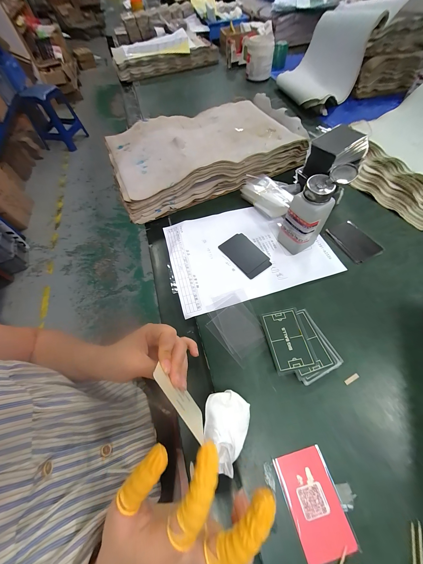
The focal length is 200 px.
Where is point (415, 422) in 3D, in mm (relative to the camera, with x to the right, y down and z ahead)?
(251, 173, 251)

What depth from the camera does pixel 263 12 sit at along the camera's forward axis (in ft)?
3.71

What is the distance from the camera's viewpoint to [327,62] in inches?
29.37

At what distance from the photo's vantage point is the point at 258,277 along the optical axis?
366mm

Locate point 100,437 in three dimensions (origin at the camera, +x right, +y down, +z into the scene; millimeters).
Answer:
(-145, 203, 266)

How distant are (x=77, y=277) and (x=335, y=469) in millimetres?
1480

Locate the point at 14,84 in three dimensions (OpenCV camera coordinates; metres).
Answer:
(-1.662, -1.664, 1.720)

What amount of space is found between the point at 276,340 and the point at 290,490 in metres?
0.16

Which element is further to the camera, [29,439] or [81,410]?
[81,410]

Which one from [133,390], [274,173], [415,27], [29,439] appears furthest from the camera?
[415,27]

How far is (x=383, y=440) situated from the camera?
0.24 metres

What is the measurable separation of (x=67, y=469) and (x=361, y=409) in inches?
13.75

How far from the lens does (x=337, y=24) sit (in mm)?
683

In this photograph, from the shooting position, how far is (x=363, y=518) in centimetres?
21.5

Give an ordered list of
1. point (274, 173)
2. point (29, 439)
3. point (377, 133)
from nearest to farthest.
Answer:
point (29, 439) < point (274, 173) < point (377, 133)

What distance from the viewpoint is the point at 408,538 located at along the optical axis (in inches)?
8.14

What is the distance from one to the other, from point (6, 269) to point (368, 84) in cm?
199.1

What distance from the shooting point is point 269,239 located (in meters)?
0.41

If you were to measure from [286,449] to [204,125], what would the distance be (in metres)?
0.68

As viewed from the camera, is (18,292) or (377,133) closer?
(377,133)

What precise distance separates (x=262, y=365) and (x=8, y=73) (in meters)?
2.89

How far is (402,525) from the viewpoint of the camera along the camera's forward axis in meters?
0.21

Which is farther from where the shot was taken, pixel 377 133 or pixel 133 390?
pixel 377 133
